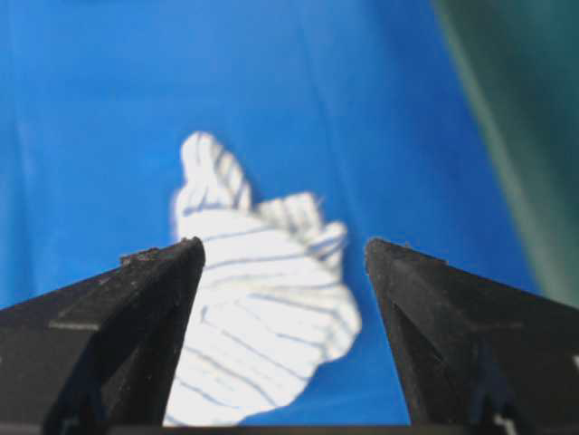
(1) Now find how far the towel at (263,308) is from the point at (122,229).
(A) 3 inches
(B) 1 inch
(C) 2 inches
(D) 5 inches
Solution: (D) 5 inches
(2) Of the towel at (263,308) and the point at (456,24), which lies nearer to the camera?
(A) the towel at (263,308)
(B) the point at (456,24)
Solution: (A) the towel at (263,308)
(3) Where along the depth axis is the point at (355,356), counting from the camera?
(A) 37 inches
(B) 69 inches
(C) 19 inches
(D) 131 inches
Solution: (C) 19 inches
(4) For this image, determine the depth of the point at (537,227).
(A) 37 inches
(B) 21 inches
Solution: (B) 21 inches
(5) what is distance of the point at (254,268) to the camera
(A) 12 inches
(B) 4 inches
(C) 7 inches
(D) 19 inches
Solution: (D) 19 inches
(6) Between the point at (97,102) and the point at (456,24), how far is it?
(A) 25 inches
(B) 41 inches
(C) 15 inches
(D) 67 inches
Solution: (C) 15 inches
